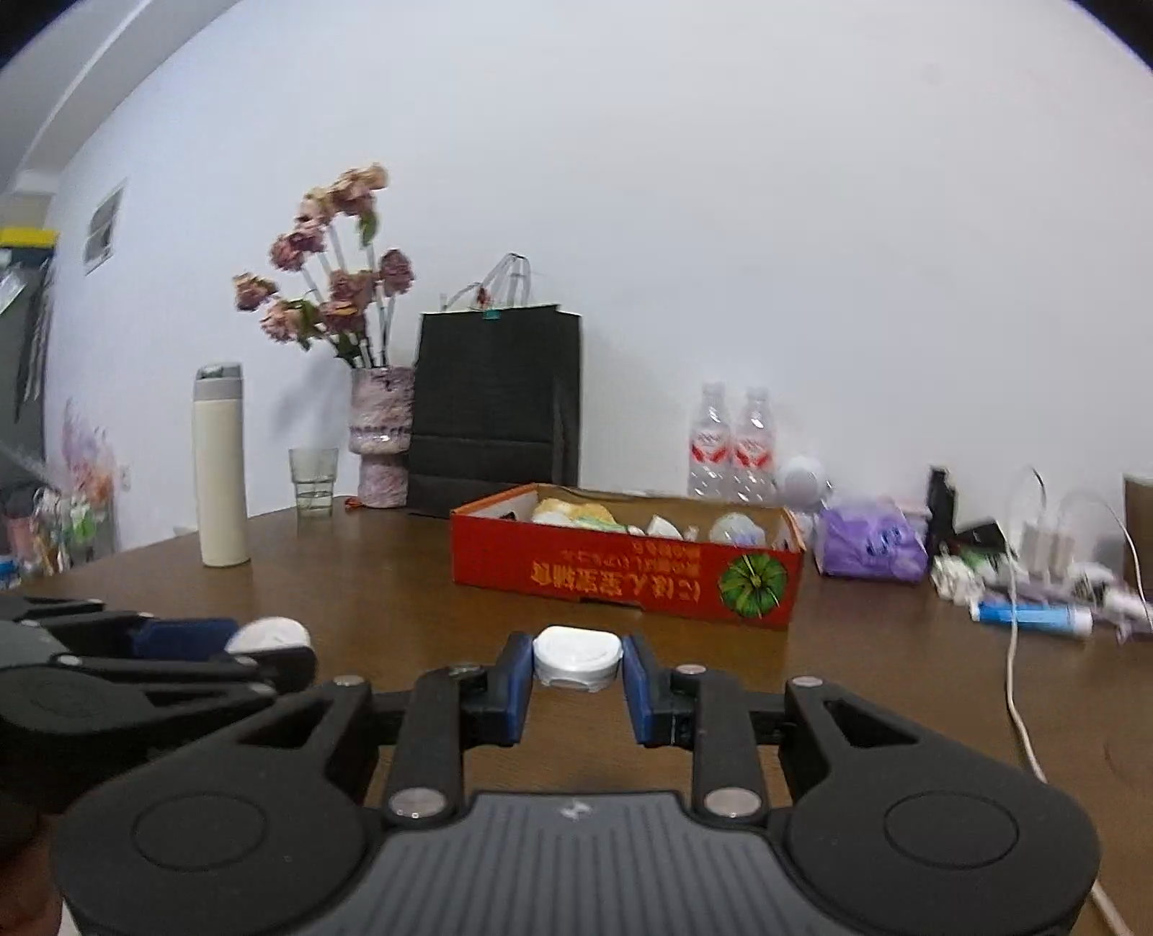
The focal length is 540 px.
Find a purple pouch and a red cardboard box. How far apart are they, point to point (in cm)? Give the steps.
Purple pouch: pixel (866, 538), depth ≈ 57.5 cm
Red cardboard box: pixel (502, 551), depth ≈ 49.4 cm
Gap in the image plane ≈ 41.5 cm
Depth gap = 57.5 − 49.4 = 8.1 cm
Total distance = √(gap in the image plane² + depth gap²) = √(41.5² + 8.1²) = 42.3 cm
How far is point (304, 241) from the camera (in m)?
0.657
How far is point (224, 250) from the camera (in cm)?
105.0
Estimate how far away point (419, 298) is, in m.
0.901
